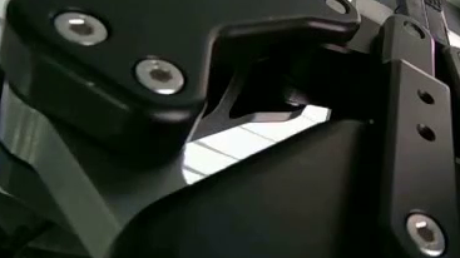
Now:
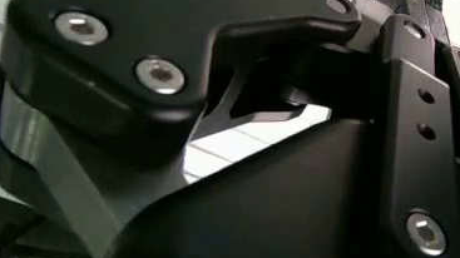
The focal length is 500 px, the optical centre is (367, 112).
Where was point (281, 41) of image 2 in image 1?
on the gripper
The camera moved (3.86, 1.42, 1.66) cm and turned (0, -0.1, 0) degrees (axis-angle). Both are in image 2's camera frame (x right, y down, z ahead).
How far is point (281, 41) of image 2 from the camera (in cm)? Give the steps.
Same point in image 1: it moves with the camera, so can't triangulate
Depth by eye ≈ 10.7 cm
